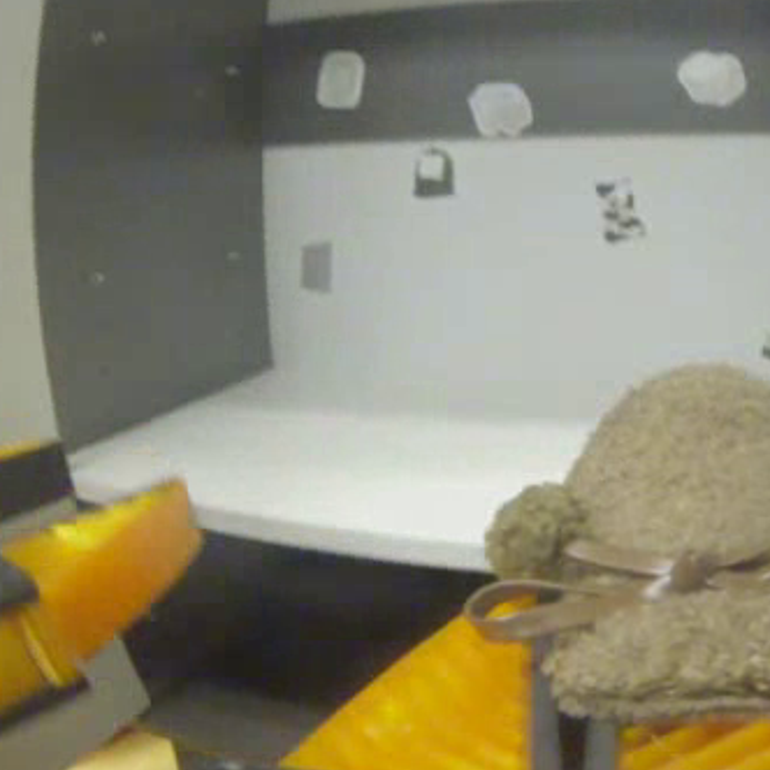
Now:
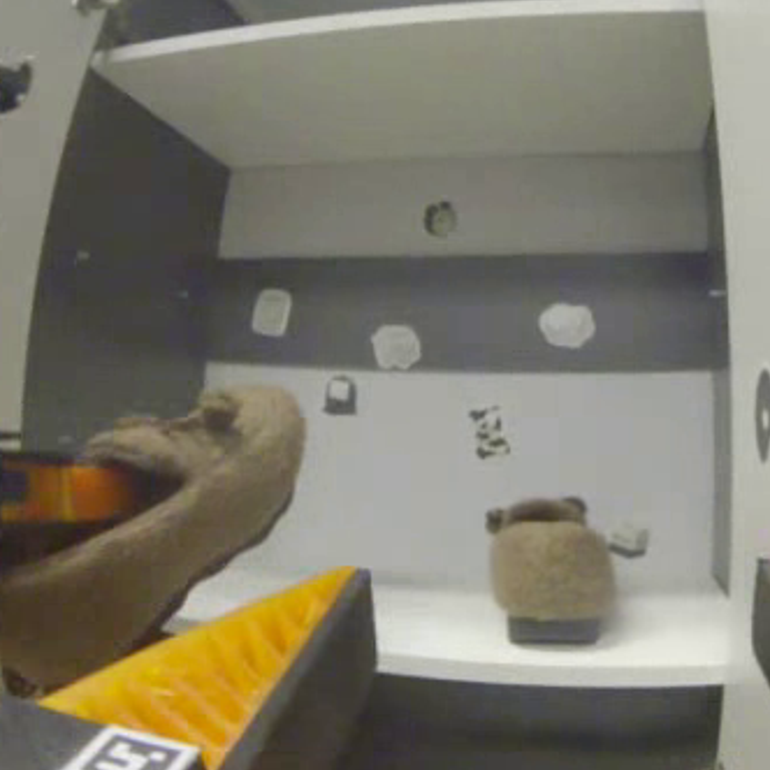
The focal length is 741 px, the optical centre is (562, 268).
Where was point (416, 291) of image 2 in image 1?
[521, 44]
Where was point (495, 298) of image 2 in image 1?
[620, 48]
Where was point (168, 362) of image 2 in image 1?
[215, 154]
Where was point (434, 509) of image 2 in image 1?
[559, 307]
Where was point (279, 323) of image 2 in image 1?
[351, 93]
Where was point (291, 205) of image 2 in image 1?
out of view
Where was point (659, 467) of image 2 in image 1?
out of view
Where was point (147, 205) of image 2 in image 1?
out of view
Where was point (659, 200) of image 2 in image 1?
out of view
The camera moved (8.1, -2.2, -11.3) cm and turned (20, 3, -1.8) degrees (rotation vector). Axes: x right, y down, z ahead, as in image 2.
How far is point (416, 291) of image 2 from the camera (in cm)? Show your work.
Match in image 1: (521, 44)
Lens distortion: too large to triangulate
Depth by eye ≈ 69.9 cm
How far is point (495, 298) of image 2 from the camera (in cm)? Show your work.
Match in image 1: (620, 48)
Lens distortion: too large to triangulate
Depth by eye ≈ 69.1 cm
